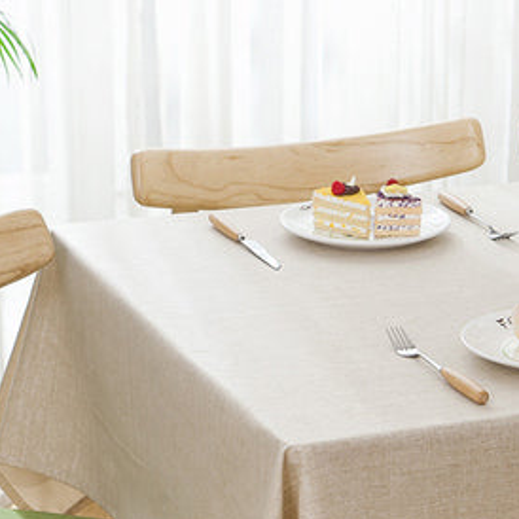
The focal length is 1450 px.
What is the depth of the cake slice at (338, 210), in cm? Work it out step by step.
Endpoints: (311, 209), (371, 209)
Real span ≈ 7.2 cm
Span in pixels = 371 − 311 = 60 px
Depth = focal length × real span ÷ span in pixels = 1450 × 7.2 ÷ 60 = 174.0 cm
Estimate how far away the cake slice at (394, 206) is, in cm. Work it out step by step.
Endpoints: (394, 179), (394, 238)
Real span ≈ 6.9 cm
Span in pixels = 238 − 179 = 59 px
Depth = focal length × real span ÷ span in pixels = 1450 × 6.9 ÷ 59 = 169.6 cm
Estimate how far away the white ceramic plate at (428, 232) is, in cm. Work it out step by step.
Endpoints: (280, 223), (450, 224)
Real span ≈ 20.4 cm
Span in pixels = √((450 − 280)² + (224 − 223)²) = 170 px
Depth = focal length × real span ÷ span in pixels = 1450 × 20.4 ÷ 170 = 174.0 cm
